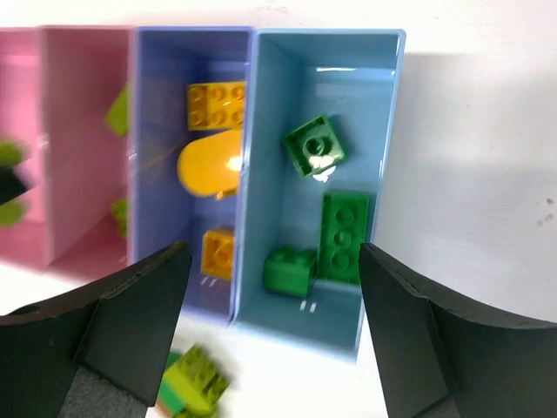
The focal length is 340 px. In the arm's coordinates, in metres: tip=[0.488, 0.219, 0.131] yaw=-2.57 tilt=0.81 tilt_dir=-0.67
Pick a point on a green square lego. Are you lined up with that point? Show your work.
Green square lego: at (314, 148)
Going straight down, the gripper lands at: (321, 220)
Offset right in the picture ~ -0.005 m
Offset up in the picture ~ 0.048 m
Picture right, in the arm's axes = (cos(yaw), sin(yaw)) = (cos(-2.57), sin(-2.57)) = (-0.841, -0.541)
Picture up, in the arm's axes = (-sin(yaw), cos(yaw)) = (0.541, -0.841)
Move = offset right * picture right + offset up * picture up = -0.005 * (-0.841, -0.541) + 0.048 * (0.541, -0.841) = (0.030, -0.038) m
New position = tip + move = (0.488, 0.219) + (0.030, -0.038) = (0.518, 0.181) m
Length of the move = sqrt(0.030**2 + (-0.038)**2) = 0.048 m
Lined up (within 0.02 m)? 0.048 >= 0.02, so no
